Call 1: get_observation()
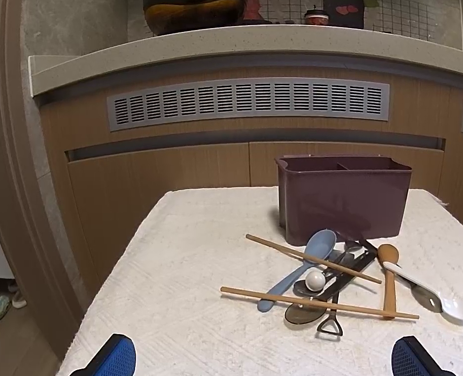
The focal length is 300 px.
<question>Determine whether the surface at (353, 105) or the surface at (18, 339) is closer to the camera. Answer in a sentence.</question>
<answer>The surface at (353, 105) is closer to the camera.</answer>
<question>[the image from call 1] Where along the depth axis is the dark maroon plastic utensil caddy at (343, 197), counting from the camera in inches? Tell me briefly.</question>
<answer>14.8 inches or so.</answer>
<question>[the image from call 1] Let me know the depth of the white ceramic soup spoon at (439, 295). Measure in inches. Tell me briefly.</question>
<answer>10.0 inches from the camera.</answer>
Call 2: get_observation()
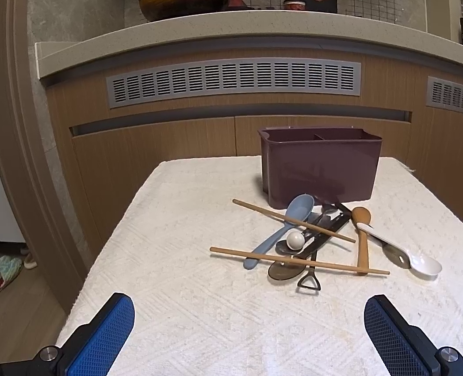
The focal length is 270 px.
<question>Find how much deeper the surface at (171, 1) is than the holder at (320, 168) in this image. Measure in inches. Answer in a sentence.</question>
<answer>I'd say 10.0 inches.</answer>
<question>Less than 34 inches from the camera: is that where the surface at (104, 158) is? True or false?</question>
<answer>true</answer>
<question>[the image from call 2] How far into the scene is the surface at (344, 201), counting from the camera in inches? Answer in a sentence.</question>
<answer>Its depth is about 16.1 inches.</answer>
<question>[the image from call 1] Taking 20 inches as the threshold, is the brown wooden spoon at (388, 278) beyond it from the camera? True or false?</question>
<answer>false</answer>
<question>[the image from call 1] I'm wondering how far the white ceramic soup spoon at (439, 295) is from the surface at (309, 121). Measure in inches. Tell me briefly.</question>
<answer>roughly 16.7 inches</answer>
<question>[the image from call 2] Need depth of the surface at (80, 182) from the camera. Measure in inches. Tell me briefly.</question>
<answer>Around 27.5 inches.</answer>
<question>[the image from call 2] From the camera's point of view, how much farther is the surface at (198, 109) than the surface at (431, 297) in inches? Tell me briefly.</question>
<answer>Around 15.6 inches, I think.</answer>
